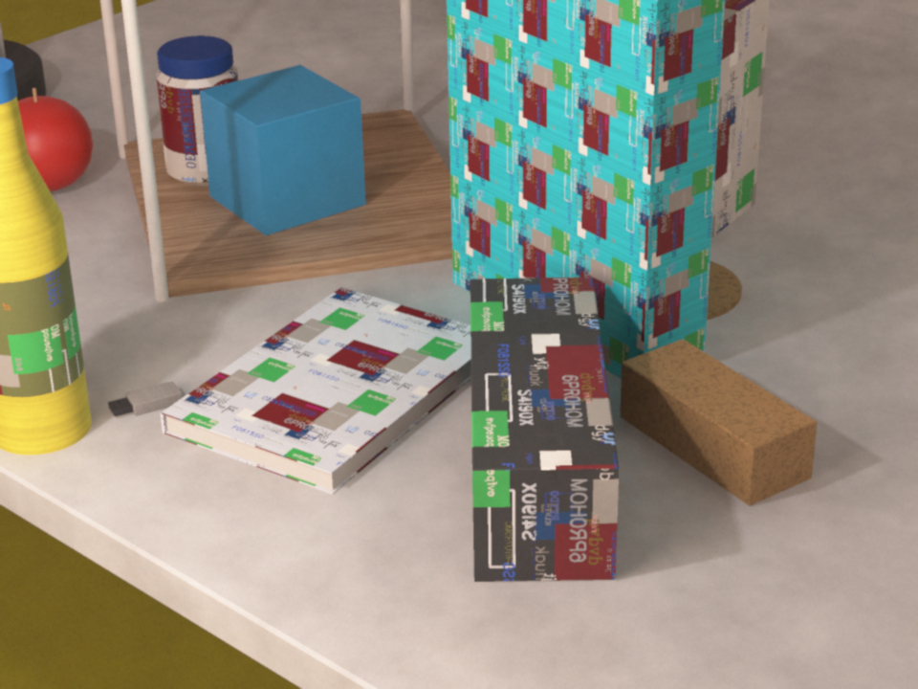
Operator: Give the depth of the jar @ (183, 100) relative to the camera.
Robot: Roughly 1325 millimeters.
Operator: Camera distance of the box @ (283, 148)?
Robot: It's 1268 millimeters away.
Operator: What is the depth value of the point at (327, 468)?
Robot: It's roughly 1026 millimeters from the lens.
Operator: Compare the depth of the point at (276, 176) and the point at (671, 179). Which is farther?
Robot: The point at (276, 176), by depth.
